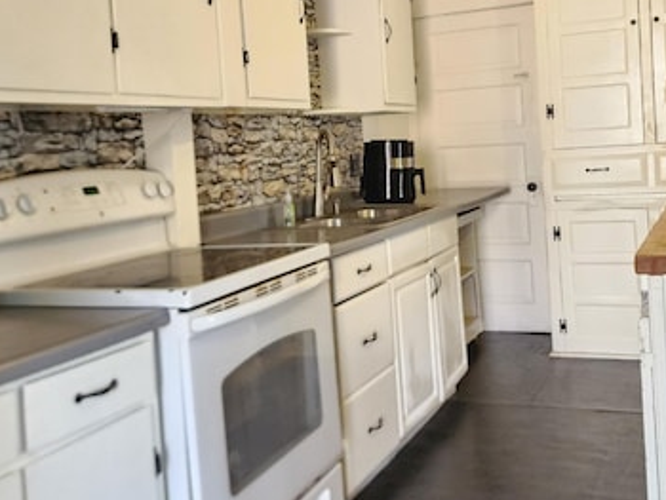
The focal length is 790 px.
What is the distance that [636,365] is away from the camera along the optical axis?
13.3 ft

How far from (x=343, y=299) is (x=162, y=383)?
2.97 ft

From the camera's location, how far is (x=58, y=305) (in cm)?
188

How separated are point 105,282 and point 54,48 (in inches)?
22.5

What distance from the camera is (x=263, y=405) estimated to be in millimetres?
2062

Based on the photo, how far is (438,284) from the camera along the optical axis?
3.43 m

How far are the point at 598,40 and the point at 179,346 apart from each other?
304 cm

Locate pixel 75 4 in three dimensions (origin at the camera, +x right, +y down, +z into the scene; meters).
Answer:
(-0.62, -0.59, 1.90)

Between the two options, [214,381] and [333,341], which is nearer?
[214,381]

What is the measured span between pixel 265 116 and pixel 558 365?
2.00m

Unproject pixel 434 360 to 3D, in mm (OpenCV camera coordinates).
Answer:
(431, 462, 3362)

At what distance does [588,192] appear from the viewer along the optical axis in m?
4.08

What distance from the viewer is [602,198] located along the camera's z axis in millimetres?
4053

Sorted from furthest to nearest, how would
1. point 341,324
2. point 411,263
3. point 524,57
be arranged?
point 524,57, point 411,263, point 341,324

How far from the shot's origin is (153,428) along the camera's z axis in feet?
5.71

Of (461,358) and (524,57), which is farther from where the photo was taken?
(524,57)

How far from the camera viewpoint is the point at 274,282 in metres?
2.07

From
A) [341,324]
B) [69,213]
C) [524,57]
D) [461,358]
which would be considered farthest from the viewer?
[524,57]

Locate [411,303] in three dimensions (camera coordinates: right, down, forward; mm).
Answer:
(313, 207, 3131)

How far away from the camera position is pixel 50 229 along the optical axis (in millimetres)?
2082

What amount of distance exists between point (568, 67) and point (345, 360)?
7.45 feet

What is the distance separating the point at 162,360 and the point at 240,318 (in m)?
0.22

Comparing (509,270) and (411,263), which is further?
(509,270)
